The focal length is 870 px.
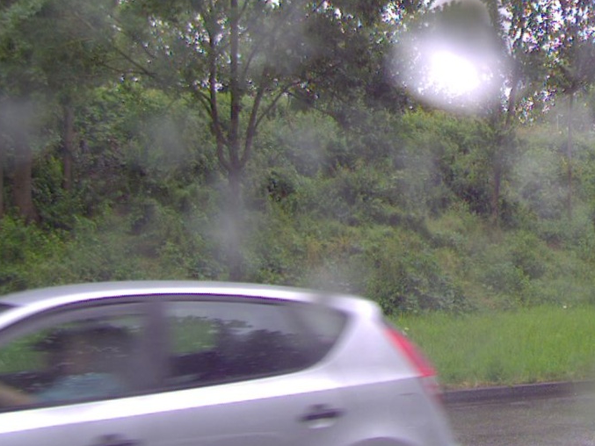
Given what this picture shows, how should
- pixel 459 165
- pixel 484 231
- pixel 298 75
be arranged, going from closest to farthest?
pixel 298 75, pixel 484 231, pixel 459 165

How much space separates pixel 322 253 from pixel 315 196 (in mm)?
2950

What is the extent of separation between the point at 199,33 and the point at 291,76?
186cm

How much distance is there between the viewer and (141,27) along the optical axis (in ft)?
38.6

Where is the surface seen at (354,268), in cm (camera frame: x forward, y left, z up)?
(1840, -124, -92)

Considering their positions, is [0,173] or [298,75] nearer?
[298,75]

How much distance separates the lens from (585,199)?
2561 centimetres

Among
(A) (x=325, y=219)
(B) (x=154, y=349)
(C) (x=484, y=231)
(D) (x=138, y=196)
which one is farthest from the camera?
(C) (x=484, y=231)

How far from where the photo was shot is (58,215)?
62.3ft

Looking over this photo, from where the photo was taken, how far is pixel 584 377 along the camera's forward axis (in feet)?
36.9

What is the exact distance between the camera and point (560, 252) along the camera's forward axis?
21119mm

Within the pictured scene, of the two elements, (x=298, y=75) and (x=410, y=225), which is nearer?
(x=298, y=75)

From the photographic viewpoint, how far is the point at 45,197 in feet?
63.0

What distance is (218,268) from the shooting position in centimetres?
1681

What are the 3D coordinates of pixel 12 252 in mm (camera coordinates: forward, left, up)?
(17502, 5355, -556)

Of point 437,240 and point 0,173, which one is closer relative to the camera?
point 0,173

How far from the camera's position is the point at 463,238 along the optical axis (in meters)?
21.9

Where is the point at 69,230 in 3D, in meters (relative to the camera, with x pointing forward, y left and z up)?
(18.03, 4.43, -0.15)

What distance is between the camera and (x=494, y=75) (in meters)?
23.0

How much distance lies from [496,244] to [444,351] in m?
17.4

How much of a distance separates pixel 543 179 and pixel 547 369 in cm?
1633

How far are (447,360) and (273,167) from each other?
708 inches

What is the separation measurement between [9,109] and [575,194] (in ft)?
55.2
